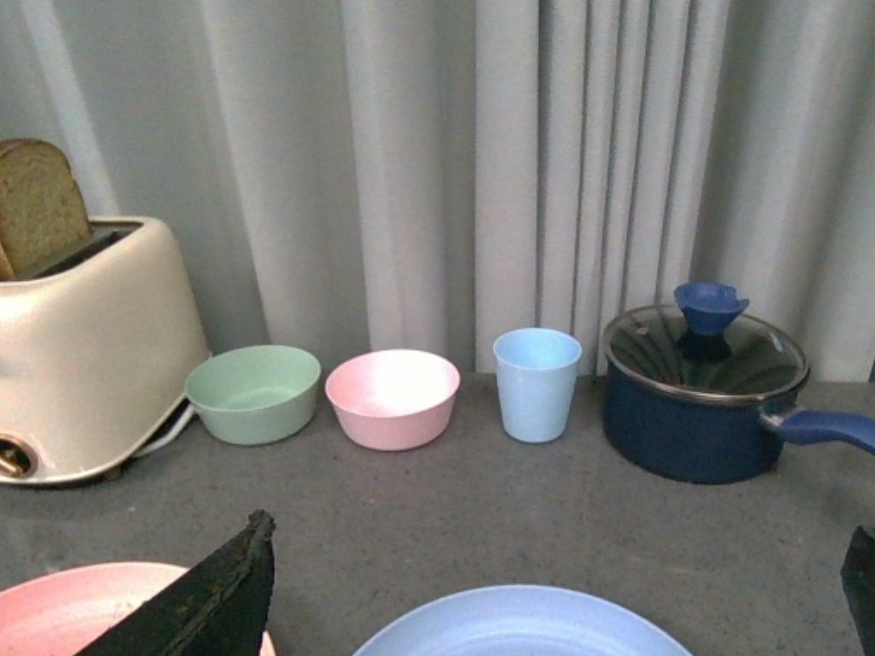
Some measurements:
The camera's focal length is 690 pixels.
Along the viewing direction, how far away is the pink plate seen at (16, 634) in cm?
39.8cm

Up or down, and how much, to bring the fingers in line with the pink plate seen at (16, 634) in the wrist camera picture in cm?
down by 25.3cm

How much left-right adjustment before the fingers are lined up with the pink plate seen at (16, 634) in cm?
left by 29.0cm

